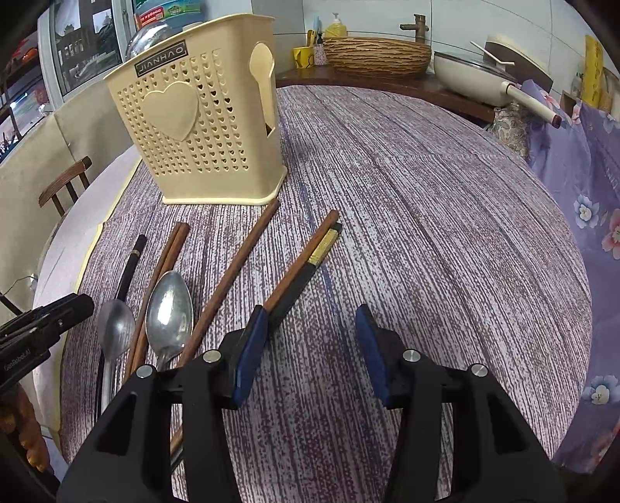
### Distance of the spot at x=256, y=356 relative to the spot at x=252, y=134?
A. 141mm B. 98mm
A

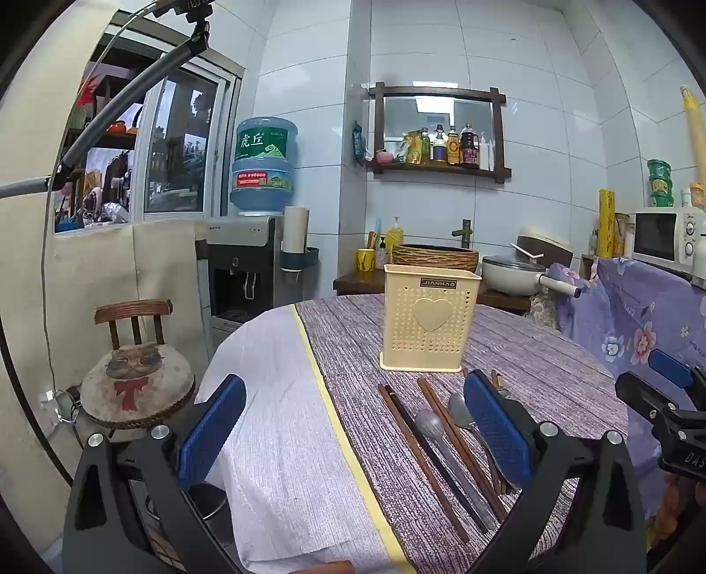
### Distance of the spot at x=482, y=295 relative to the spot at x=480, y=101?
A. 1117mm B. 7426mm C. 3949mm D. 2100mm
A

